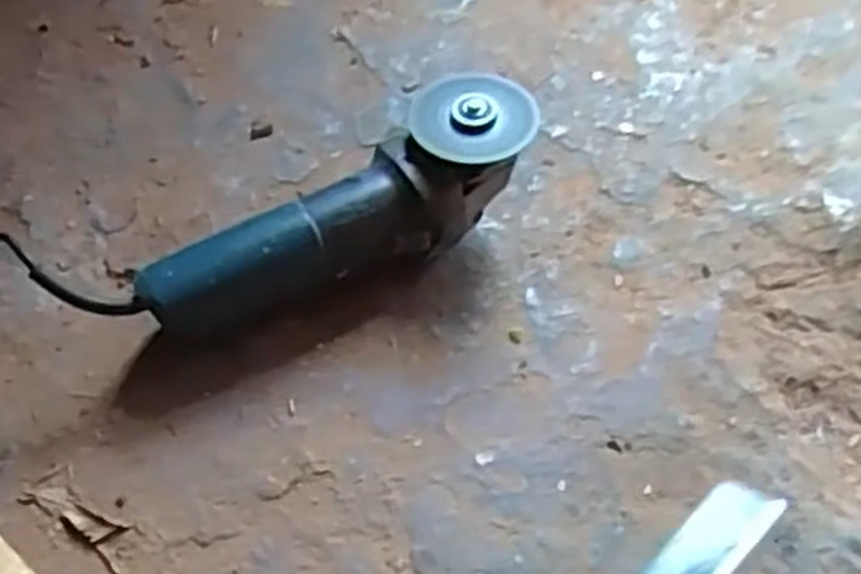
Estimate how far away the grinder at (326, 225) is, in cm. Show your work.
Edge pixels: (170, 335), (536, 100)
Actual size ≈ 29.3 cm
Apparent size = sqrt((536 - 170)^2 + (335 - 100)^2) = 435 px
Focal length ≈ 940 px
Distance from the camera = focal length * actual size / apparent size = 940 * 29.3 / 435 = 63.3 cm
